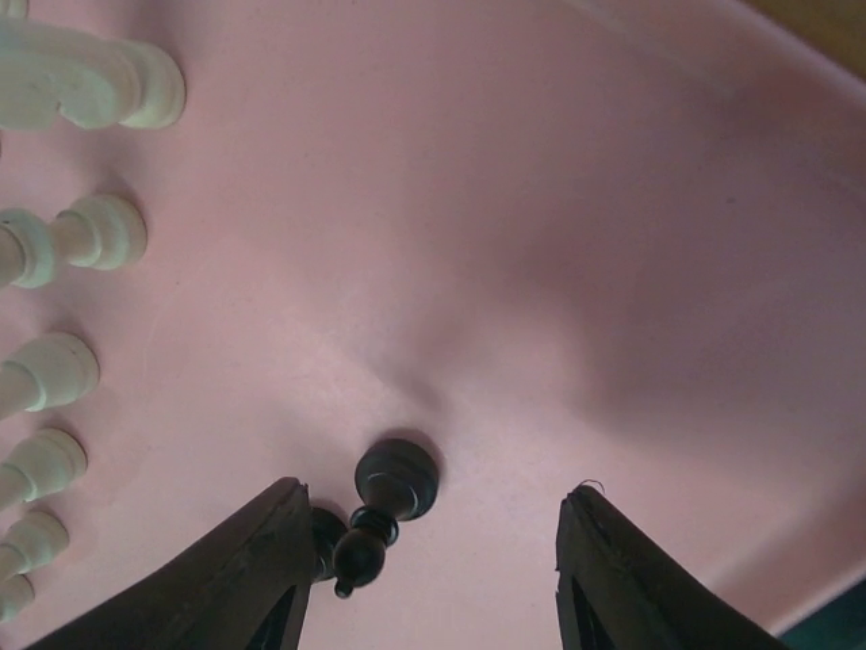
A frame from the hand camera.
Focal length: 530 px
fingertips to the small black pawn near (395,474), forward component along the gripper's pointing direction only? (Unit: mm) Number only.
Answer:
19
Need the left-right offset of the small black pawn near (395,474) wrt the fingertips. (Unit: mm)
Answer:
10 to the left
